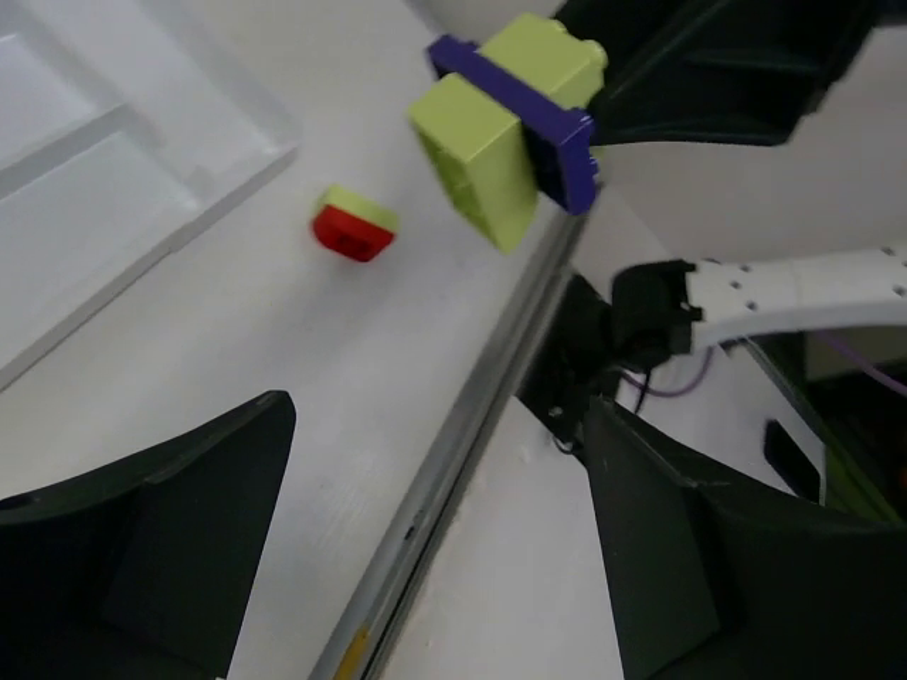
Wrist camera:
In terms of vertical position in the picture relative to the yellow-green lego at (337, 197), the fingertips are further down.
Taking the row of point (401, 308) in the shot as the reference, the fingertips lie below it.
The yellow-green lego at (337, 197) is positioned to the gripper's left.
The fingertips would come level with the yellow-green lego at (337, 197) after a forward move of 285 mm.
